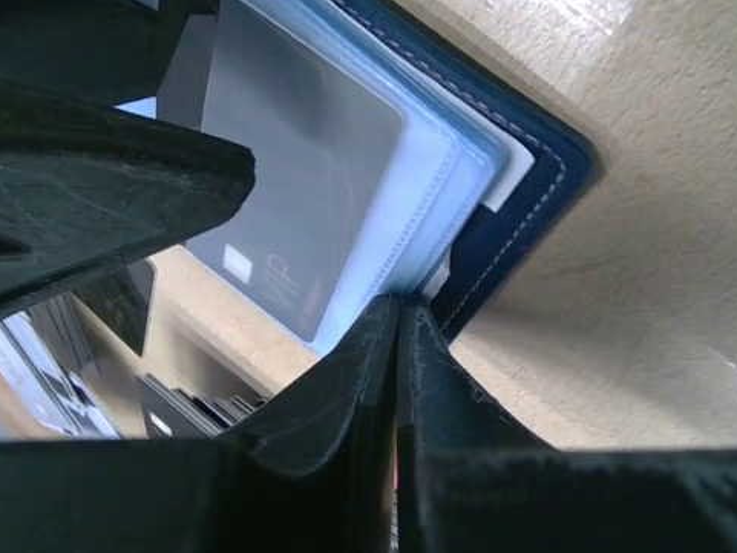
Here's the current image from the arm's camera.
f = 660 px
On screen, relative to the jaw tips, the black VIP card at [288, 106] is higher.
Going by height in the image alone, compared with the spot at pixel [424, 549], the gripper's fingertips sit higher.
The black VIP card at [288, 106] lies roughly 0.052 m from the fingertips.
